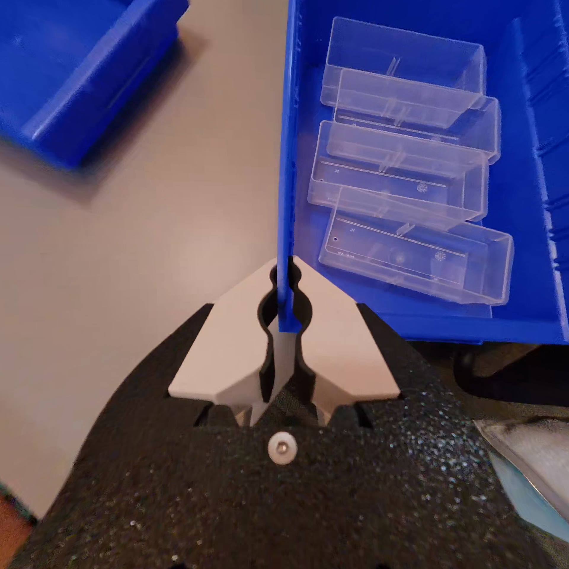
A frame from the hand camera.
distance from camera to the spot at pixel column 523, row 223: 7.6 inches
front-most of the spot at pixel column 270, row 138, the blue bin at column 284, row 154: The blue bin at column 284, row 154
the spot at pixel column 142, row 279 camera distance: 8.2 inches
d(the spot at pixel column 142, row 279, the blue bin at column 284, row 154): 6.4 inches
front-most of the spot at pixel column 308, row 377, the spot at pixel column 130, row 99: The spot at pixel column 308, row 377
